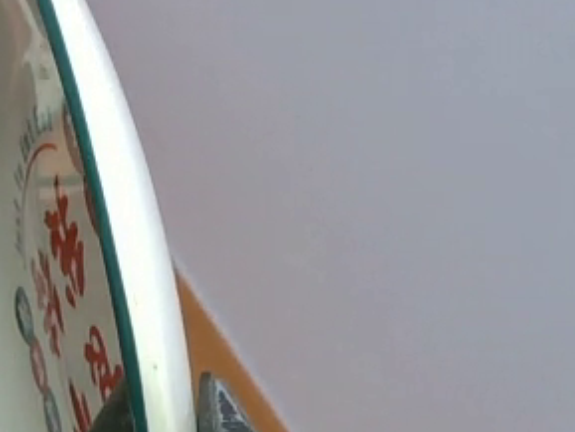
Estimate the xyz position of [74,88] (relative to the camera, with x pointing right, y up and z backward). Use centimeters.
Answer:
(-2.9, 1.7, -10.6)

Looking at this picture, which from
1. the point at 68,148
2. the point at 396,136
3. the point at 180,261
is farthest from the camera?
the point at 180,261

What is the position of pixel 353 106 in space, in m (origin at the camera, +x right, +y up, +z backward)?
(0.043, 0.073, -0.551)

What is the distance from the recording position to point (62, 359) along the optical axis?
0.590 ft

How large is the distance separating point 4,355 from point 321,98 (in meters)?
0.379

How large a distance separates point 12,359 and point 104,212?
13.4cm

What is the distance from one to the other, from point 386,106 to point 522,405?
0.217 m

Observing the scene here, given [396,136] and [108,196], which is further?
[396,136]

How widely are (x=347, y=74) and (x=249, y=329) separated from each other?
8.76 inches

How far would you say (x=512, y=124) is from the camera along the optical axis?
0.496 metres

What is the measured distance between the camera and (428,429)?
576mm

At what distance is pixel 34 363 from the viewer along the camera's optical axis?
20.0 centimetres

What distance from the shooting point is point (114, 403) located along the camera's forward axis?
122 mm

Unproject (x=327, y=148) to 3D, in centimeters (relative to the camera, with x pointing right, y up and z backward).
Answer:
(2.7, 4.7, -56.9)

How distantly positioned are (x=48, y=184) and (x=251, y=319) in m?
0.487

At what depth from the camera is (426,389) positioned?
22.44 inches

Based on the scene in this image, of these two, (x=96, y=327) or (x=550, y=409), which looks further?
(x=550, y=409)

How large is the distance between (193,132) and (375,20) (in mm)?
175

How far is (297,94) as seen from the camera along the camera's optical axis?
0.572 metres

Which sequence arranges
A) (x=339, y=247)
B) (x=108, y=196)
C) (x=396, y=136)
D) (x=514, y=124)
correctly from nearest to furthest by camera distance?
(x=108, y=196), (x=514, y=124), (x=396, y=136), (x=339, y=247)

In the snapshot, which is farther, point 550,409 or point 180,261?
point 180,261

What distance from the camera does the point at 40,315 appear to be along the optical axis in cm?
18.9

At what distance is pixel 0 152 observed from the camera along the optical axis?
0.185 meters
